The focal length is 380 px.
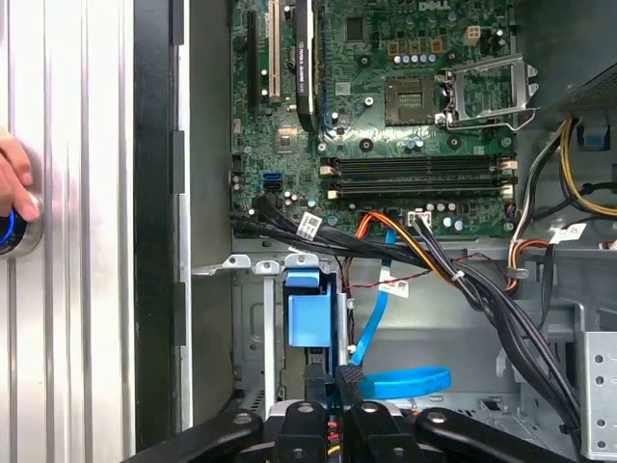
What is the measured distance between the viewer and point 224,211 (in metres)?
0.313

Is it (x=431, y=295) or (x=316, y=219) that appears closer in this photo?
(x=316, y=219)

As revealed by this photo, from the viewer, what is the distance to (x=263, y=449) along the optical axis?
0.101 metres

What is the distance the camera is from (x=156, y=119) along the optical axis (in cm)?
18.7

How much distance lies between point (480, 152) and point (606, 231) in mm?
113

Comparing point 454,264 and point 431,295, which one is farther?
point 431,295

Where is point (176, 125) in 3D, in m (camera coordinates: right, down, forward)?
(-0.065, -0.055, 0.192)

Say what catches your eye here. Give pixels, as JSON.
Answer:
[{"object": "limp blue wire", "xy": [410, 381]}]

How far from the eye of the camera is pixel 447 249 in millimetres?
335

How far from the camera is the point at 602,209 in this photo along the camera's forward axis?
0.278m

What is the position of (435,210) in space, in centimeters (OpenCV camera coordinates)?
(10.9, -2.1, 32.3)

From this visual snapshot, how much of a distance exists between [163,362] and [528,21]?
0.365 meters

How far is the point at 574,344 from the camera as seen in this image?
0.317 metres

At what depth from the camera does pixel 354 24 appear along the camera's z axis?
338mm

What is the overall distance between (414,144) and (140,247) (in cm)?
23.5

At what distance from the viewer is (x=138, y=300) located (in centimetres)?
18.7

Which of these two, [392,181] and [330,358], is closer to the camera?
[330,358]

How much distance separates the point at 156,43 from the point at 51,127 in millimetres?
267
